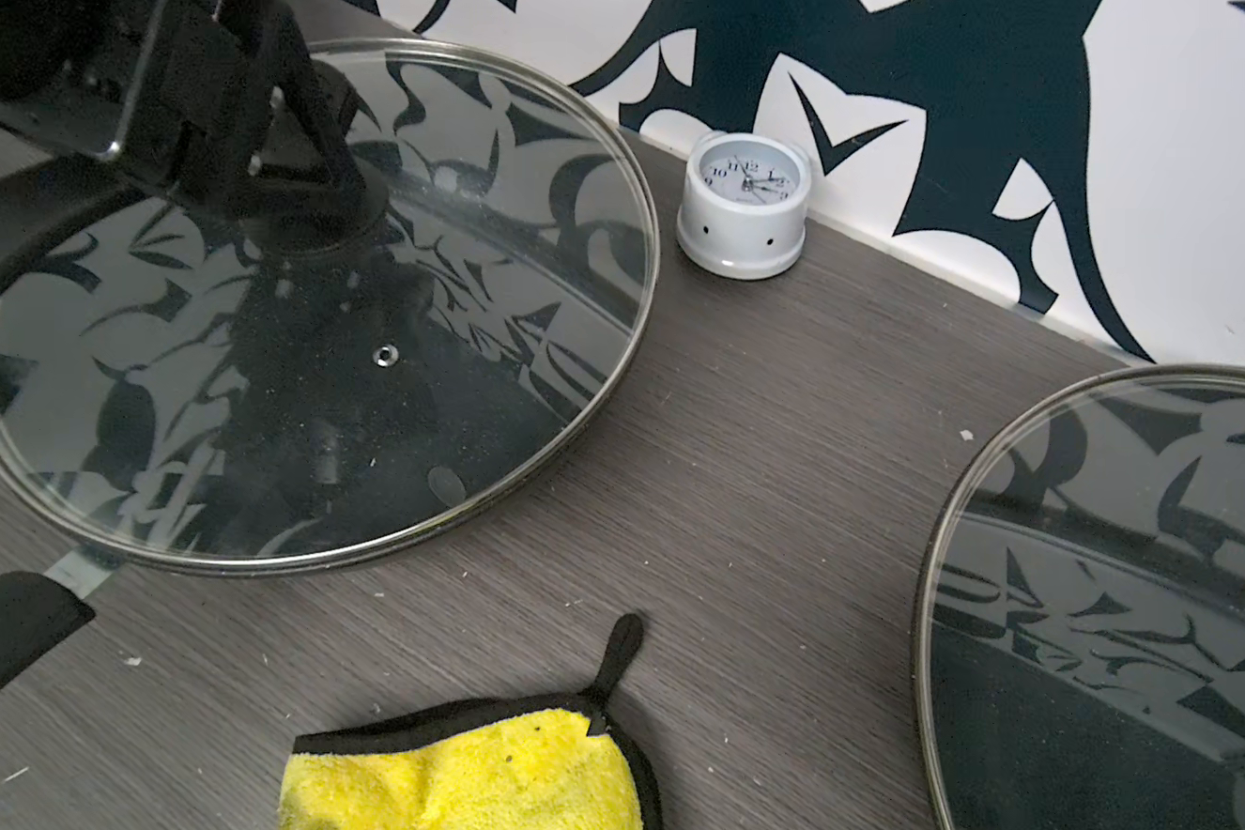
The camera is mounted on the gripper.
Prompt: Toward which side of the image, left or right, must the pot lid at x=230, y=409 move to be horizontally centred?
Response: Right.

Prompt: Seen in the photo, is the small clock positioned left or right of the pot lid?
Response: Right.

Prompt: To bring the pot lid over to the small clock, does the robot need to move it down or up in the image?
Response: Up.

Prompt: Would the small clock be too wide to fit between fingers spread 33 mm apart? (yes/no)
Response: Yes.

